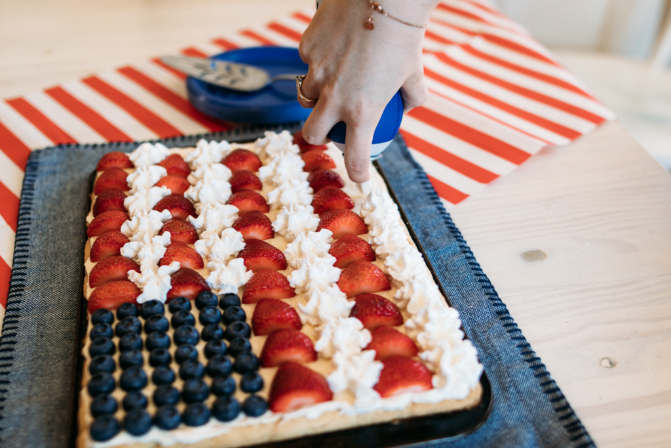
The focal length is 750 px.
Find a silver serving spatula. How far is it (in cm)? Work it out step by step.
Location: (225, 73)
Opposite edges: (161, 61), (303, 73)
Apparent size = √((303 − 161)² + (73 − 61)²) = 143 px
Real size ≈ 15.0 cm
Depth = focal length × real size ÷ apparent size = 750 × 15.0 ÷ 143 = 78.7 cm
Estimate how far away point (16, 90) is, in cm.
83.2
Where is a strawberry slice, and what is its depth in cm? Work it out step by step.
Location: (297, 388)
Opposite edges: (270, 391), (328, 385)
Apparent size = √((328 − 270)² + (391 − 385)²) = 58 px
Real size ≈ 3.9 cm
Depth = focal length × real size ÷ apparent size = 750 × 3.9 ÷ 58 = 50.4 cm
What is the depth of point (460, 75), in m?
0.86
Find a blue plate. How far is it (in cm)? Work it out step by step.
Location: (253, 101)
Opposite edges: (191, 101), (306, 73)
Apparent size = √((306 − 191)² + (101 − 73)²) = 118 px
Real size ≈ 12.3 cm
Depth = focal length × real size ÷ apparent size = 750 × 12.3 ÷ 118 = 78.2 cm
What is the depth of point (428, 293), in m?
0.55
